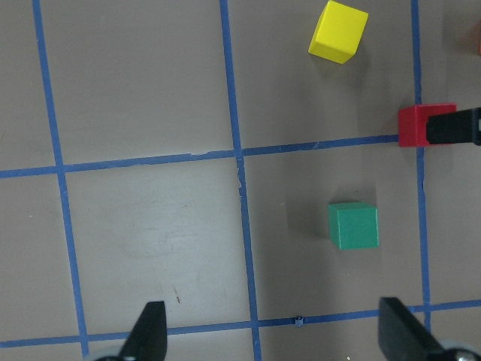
Image up/down needed from the gripper's centerline for the yellow block at (341, 22): Up
fingertips to the green block at (353, 219): 29.1 cm
the red block at (413, 118) distance from fingertips: 34.8 cm
gripper advance to level with the yellow block at (341, 22): 26.2 cm
sideways alignment to the yellow block at (341, 22): Right by 10.1 cm
